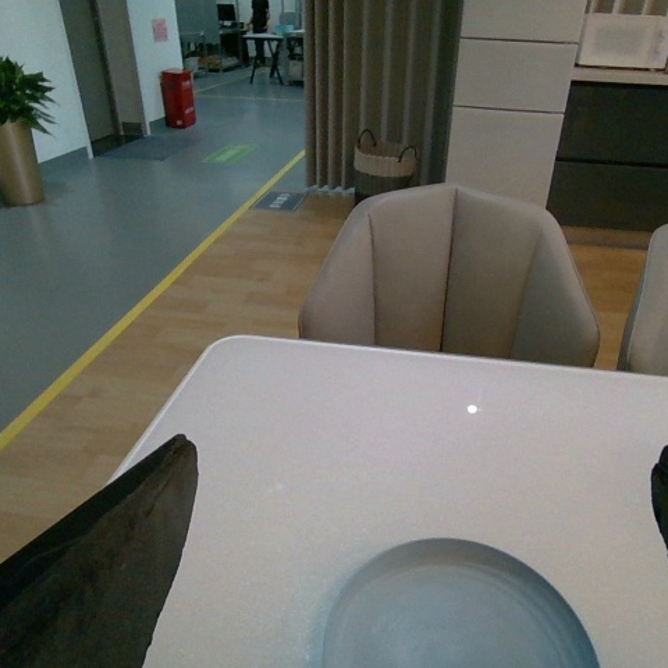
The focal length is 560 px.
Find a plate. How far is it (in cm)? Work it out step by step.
Location: (462, 613)
Edge pixels: (334, 603), (567, 603)
Size in pixels = 567 - 334 = 233 px
Real size ≈ 18.3 cm
Depth = focal length × real size / size in pixels = 560 × 18.3 / 233 = 44.0 cm
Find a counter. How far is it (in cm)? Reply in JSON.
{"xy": [484, 432], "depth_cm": 66.0}
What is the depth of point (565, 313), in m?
0.86
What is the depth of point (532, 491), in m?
0.57
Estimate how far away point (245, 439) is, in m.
0.64
